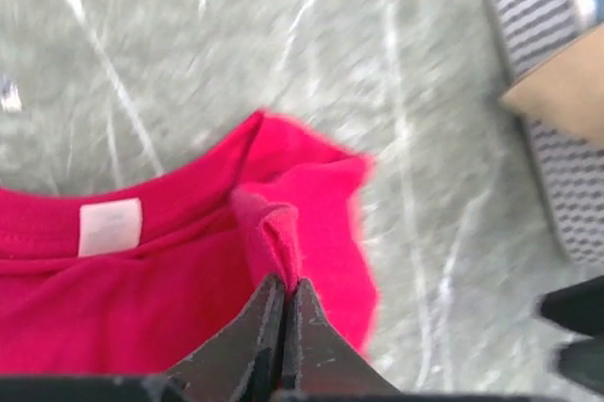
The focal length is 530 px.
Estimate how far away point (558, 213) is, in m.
0.472
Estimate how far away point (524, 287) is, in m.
0.452
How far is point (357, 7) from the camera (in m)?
0.354
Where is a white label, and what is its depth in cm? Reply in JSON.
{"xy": [110, 228], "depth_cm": 22.2}
